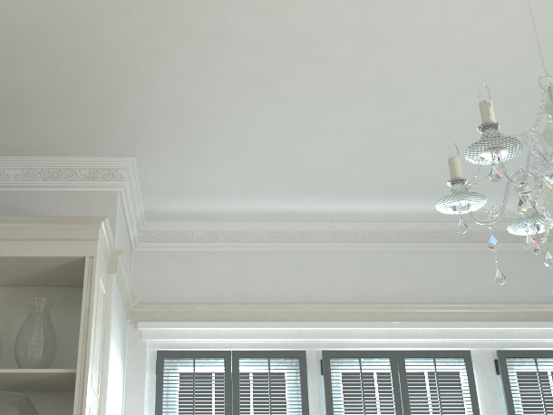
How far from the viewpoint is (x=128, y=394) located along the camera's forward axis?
4537mm

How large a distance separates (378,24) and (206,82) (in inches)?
32.5

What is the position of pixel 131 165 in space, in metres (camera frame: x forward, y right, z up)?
(4.25, -0.77, 0.23)

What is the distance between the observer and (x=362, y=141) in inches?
165

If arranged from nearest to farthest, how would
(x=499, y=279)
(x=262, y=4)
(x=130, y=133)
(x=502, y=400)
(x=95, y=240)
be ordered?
(x=499, y=279)
(x=262, y=4)
(x=95, y=240)
(x=130, y=133)
(x=502, y=400)

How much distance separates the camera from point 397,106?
12.8 ft

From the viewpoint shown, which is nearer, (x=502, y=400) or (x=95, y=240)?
(x=95, y=240)

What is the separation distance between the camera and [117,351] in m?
4.14

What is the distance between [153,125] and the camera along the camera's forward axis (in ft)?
13.0

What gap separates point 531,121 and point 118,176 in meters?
2.12

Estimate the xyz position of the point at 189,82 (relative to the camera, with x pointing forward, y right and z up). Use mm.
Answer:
(3639, -395, 573)

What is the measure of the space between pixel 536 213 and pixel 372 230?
2.88m

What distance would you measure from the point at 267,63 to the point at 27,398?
1814 millimetres

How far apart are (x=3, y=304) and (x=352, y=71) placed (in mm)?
2014

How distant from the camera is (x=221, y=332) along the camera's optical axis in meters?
4.73

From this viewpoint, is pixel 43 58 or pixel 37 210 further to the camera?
pixel 37 210

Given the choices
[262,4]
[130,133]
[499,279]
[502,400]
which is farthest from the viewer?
[502,400]

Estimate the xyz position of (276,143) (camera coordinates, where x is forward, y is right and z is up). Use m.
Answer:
(4.16, 0.00, 0.33)

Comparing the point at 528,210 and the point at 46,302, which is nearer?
the point at 528,210

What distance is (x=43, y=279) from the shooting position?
385 centimetres

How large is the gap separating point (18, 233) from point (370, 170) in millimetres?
1921

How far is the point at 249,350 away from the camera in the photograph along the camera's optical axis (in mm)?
4740

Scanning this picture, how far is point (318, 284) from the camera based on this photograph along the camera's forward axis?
4.92 m
